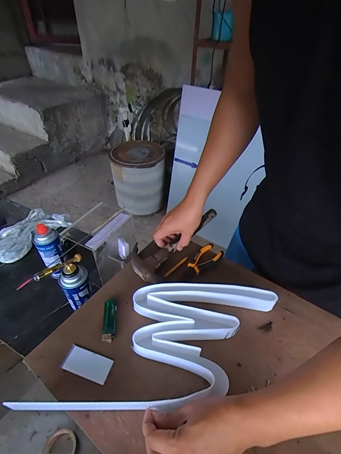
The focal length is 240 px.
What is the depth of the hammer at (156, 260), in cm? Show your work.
Edge pixels: (210, 209), (149, 284)
Real span across the line of sight ≈ 24.6 cm
Span in pixels = √((210 - 149)² + (284 - 209)²) = 97 px
Depth = focal length · real span / span in pixels = 240 · 24.6 / 97 = 60.9 cm
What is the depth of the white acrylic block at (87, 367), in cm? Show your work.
Edge pixels: (66, 356), (109, 373)
Real span across the line of sight ≈ 7.9 cm
Span in pixels = √((109 - 66)² + (373 - 356)²) = 46 px
Depth = focal length · real span / span in pixels = 240 · 7.9 / 46 = 41.2 cm
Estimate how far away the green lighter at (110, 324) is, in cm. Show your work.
Edge pixels: (111, 299), (107, 343)
Real span across the line of sight ≈ 8.5 cm
Span in pixels = √((111 - 107)² + (343 - 299)²) = 44 px
Depth = focal length · real span / span in pixels = 240 · 8.5 / 44 = 46.4 cm
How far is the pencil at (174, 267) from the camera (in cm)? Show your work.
Edge pixels: (164, 277), (187, 256)
Real span across the line of sight ≈ 7.3 cm
Span in pixels = √((187 - 164)² + (277 - 256)²) = 31 px
Depth = focal length · real span / span in pixels = 240 · 7.3 / 31 = 56.5 cm
